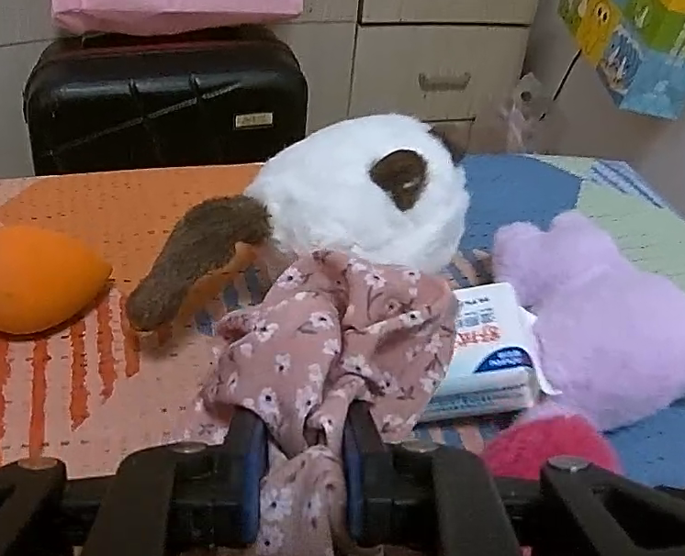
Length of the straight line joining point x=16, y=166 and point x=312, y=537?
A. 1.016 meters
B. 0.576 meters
A
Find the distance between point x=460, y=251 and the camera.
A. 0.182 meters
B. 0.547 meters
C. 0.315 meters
C
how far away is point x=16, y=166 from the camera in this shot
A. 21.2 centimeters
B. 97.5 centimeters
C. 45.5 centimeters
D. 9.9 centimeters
B
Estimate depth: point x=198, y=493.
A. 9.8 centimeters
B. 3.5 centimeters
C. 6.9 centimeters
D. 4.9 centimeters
A
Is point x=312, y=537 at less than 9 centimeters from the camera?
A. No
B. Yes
A
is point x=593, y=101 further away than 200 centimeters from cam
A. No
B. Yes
A
